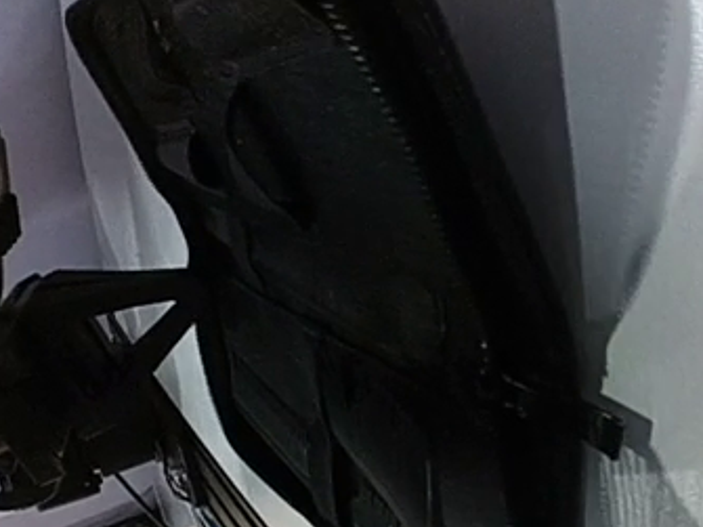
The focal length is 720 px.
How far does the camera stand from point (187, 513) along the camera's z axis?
2.114ft

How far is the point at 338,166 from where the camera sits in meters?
0.155

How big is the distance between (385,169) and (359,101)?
0.048 ft

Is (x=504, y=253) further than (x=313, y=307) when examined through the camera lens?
No

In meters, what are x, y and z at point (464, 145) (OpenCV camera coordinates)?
(0.017, -0.018, 0.106)

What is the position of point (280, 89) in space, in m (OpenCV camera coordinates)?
(-0.016, -0.037, 0.152)

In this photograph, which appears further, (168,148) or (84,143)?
(84,143)

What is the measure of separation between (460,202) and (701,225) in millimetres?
38

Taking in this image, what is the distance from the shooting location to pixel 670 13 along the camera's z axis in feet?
0.315

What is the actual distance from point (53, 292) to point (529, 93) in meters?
0.243

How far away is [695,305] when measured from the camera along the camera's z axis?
105mm

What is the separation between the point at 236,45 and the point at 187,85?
2.08 inches

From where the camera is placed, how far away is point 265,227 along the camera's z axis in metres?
0.223

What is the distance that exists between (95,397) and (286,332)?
0.115 meters

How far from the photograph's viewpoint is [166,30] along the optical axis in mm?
184

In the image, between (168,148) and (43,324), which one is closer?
(168,148)

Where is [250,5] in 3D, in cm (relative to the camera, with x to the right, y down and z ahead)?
(-2.0, -5.0, 13.3)

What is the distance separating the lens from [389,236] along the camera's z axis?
6.01 inches

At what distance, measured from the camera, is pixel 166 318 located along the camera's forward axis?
12.56 inches

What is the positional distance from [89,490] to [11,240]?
0.314 meters

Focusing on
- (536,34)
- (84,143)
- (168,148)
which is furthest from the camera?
(84,143)

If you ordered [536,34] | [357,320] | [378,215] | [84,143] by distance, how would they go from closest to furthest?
[536,34] < [378,215] < [357,320] < [84,143]

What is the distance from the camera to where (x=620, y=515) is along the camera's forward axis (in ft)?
0.433
